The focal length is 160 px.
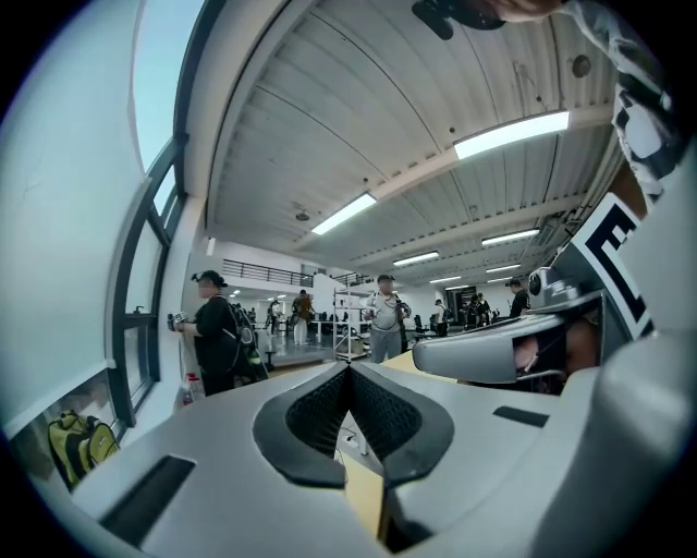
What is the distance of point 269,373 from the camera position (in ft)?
8.228

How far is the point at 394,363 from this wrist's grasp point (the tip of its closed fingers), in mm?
1490

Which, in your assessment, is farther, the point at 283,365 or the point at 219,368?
the point at 283,365

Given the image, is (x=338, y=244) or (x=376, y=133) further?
(x=338, y=244)

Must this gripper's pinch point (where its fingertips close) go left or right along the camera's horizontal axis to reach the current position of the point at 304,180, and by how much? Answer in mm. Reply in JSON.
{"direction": "left", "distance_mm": 563}

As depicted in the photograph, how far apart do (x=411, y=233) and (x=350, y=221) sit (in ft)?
4.511

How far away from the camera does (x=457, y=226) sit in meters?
2.886

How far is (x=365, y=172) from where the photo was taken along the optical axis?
1802 millimetres

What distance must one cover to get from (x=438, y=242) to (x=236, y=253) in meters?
6.282

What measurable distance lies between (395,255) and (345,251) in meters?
1.329

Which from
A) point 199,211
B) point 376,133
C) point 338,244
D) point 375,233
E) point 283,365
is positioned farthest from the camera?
point 338,244

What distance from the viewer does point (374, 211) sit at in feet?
8.615

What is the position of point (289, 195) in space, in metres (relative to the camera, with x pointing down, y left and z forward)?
(-1.290, 0.846, 2.173)

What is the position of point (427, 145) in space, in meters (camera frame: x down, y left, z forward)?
(-1.472, -0.855, 1.346)

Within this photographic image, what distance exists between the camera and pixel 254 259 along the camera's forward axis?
203.50 inches

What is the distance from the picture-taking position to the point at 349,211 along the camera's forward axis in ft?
6.713

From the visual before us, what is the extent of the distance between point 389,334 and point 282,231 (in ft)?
9.150

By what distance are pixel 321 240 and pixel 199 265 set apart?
8.170 ft

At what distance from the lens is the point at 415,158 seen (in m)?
1.540

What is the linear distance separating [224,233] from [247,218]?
65.5 cm

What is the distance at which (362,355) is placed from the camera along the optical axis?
13.401ft

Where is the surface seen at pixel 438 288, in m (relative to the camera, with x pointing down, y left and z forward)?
(0.155, -3.046, 5.087)

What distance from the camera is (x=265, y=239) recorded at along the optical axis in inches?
129.19

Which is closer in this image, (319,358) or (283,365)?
(283,365)

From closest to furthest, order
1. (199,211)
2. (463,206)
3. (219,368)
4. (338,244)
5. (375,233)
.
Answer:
(219,368)
(199,211)
(463,206)
(375,233)
(338,244)

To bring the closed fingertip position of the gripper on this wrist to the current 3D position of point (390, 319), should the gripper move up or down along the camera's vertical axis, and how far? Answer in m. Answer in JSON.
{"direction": "down", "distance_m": 0.437}

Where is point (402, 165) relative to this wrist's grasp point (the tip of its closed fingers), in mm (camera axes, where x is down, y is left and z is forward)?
(-1462, -649, 1546)
